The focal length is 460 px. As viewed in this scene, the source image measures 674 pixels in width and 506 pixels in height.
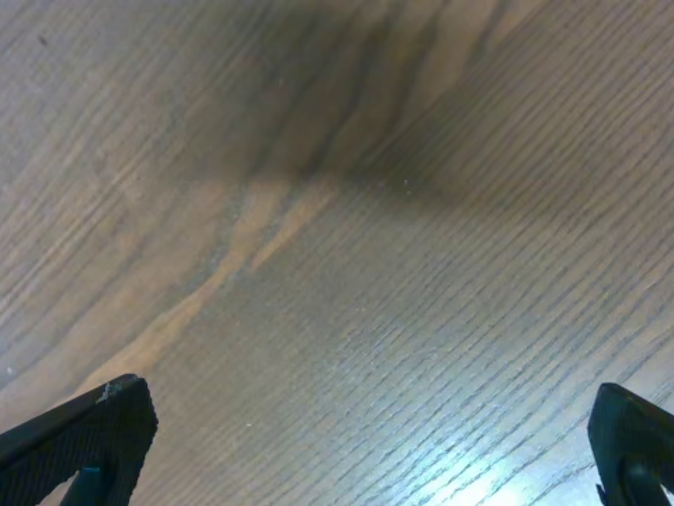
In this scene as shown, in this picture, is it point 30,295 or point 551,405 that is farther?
point 30,295

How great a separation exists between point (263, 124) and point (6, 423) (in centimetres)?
22.2

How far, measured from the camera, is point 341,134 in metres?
0.219

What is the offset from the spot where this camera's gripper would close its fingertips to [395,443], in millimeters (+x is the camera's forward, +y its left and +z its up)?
(117, -22, -55)

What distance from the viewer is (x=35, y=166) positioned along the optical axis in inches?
10.32

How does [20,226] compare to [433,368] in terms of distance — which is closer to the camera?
[433,368]

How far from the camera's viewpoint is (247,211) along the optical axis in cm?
23.0

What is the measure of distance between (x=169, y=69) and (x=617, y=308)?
0.246 m

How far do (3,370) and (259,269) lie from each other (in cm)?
16.5

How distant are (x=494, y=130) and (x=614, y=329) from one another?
4.00 inches

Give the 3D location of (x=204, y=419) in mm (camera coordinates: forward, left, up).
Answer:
(236, 67, -85)

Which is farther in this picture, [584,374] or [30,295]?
[30,295]

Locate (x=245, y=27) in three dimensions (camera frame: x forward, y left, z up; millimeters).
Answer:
(231, 46, 114)

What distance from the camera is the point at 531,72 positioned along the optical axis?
0.197 m

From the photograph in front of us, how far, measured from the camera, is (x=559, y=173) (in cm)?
19.4

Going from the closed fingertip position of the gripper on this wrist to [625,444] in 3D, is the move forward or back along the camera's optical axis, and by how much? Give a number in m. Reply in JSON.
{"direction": "back", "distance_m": 0.017}

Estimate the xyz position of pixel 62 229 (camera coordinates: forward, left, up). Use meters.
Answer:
(0.258, 0.150, 0.013)

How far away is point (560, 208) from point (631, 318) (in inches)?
2.18

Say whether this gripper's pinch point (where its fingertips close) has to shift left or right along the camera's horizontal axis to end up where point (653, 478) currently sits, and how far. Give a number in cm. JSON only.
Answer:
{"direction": "right", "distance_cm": 4.7}

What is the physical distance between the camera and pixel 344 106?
8.60 inches

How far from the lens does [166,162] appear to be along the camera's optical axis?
242 millimetres

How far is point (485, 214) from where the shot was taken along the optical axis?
20.2cm

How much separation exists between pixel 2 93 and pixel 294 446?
0.834ft

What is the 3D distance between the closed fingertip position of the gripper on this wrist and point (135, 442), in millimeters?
46

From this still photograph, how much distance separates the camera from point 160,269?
0.242 m
